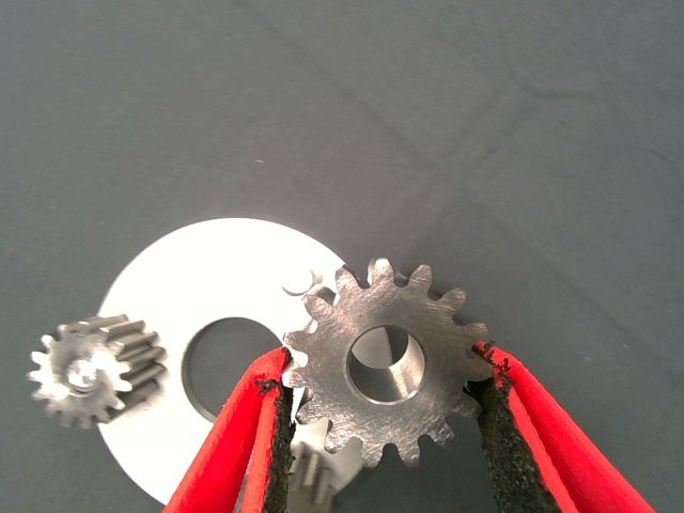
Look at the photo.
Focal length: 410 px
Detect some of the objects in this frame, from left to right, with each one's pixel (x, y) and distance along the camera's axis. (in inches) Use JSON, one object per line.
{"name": "small metal gear", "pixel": [95, 369], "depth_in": 6.2}
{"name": "small metal gear", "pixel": [316, 475], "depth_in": 6.8}

